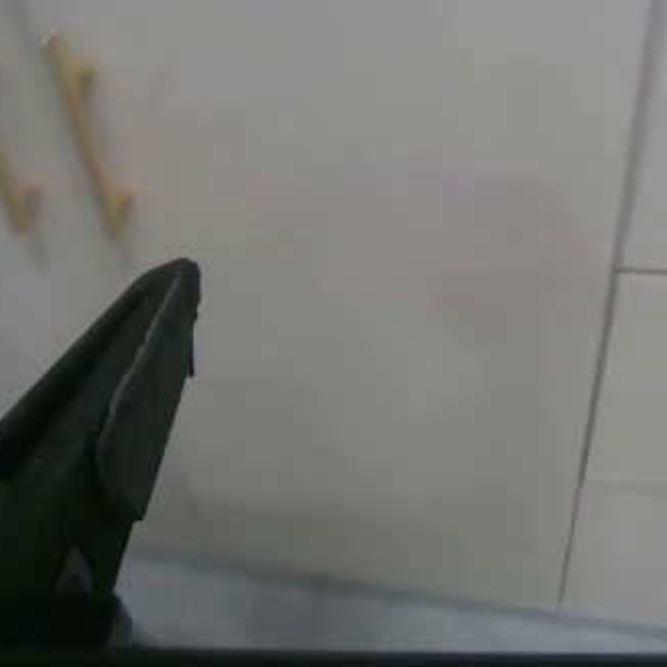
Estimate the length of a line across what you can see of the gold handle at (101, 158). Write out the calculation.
True size ≈ 12.6 cm
Endpoints: (60, 33), (125, 228)
Apparent size = sqrt((125 - 60)^2 + (228 - 33)^2) = 206 px
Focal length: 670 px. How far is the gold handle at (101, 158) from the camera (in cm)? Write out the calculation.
Distance = focal length * true size / apparent size = 670 * 12.6 / 206 = 41.0 cm
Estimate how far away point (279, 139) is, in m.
0.390
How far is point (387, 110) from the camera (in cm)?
36.7
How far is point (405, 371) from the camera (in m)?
0.481
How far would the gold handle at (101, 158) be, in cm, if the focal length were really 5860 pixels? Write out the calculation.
Distance = focal length * true size / apparent size = 5860 * 12.6 / 206 = 358.4 cm
